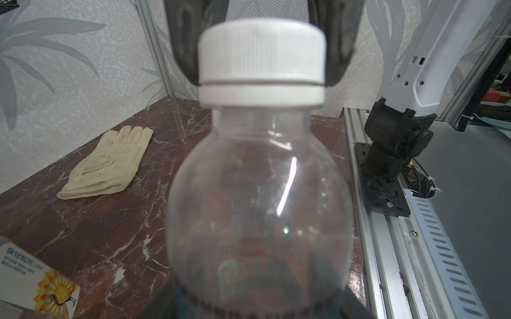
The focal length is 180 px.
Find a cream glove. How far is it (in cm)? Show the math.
Pixel: (107, 162)
Edges: (83, 197), (145, 127)
Span in the image = sqrt((145 - 83)**2 + (197 - 127)**2) = 94 px
Physical span ~ 23.9 cm
Distance = focal length * physical span / span in the image = 180 * 23.9 / 94 = 45.8 cm
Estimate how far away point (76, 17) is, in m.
0.483
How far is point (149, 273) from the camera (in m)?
0.262
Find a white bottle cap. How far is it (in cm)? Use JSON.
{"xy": [262, 63], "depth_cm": 4.6}
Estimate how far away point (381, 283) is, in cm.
25.5
